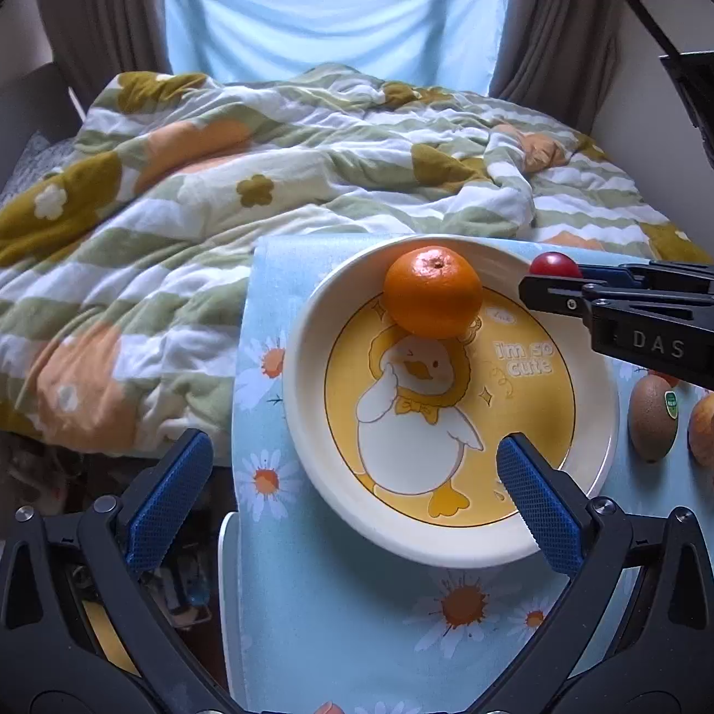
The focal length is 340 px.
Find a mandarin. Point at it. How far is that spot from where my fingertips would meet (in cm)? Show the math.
Where the fingertips would meet: pixel (355, 423), depth ≈ 13.1 cm
Mandarin: pixel (433, 296), depth ≈ 17.8 cm
Ahead = object depth - fingertip depth = 17.8 - 13.1 = 4.7 cm
Right of the fingertips ≈ 4.2 cm
Down from the fingertips ≈ -5.6 cm
Distance = √(ahead² + right² + down²) = √(4.7² + 4.2² + (-5.6)²) = 8.4 cm
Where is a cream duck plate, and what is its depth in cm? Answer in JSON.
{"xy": [400, 420], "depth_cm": 18.4}
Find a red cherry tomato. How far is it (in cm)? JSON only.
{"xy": [546, 263], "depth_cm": 16.2}
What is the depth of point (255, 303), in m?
0.228
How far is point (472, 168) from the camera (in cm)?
59.2
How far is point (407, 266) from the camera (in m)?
0.186
